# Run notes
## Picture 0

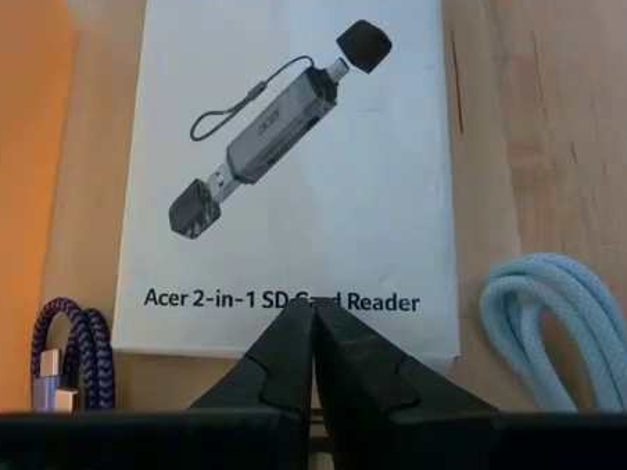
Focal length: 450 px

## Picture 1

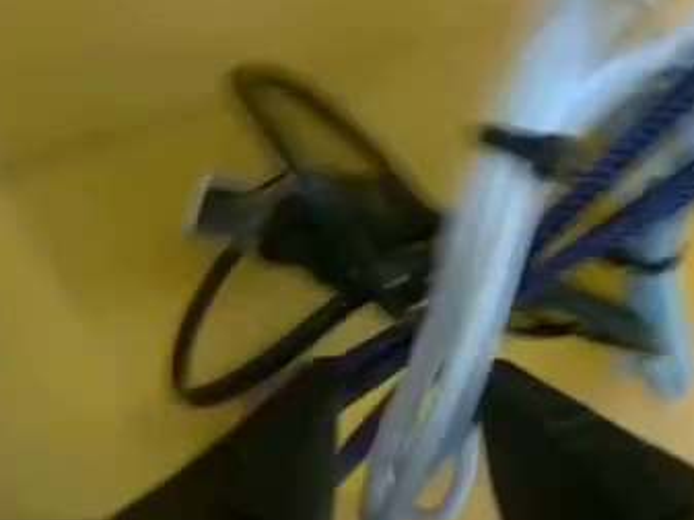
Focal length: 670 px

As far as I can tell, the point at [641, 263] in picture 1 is 14.7 cm from the camera.
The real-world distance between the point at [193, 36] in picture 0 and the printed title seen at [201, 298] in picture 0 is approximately 7.3 cm.
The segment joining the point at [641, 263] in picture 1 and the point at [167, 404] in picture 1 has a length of 10.6 cm.
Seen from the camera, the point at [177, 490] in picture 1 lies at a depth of 6.3 cm.
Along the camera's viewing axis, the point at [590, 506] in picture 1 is 6.6 cm out.
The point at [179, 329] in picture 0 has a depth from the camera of 10.5 cm.
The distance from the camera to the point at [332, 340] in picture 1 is 13.7 cm.
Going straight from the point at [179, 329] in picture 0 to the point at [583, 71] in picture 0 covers 12.6 cm.
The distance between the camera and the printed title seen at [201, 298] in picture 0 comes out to 10.7 cm.
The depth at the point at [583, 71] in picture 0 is 12.8 cm.
